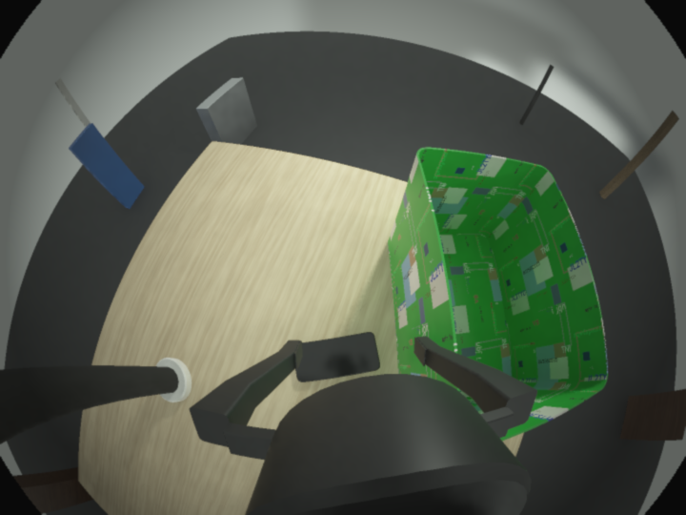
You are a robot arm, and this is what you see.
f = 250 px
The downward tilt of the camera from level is 67°.
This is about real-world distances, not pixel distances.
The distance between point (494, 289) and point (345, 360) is 0.33 m.
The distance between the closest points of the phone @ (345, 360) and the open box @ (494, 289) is 0.03 m.
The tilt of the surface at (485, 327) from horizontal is 0°.
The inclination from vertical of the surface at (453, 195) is 0°.
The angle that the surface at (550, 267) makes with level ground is 90°.
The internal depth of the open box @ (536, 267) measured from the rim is 0.23 m.
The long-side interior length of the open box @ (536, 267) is 0.33 m.
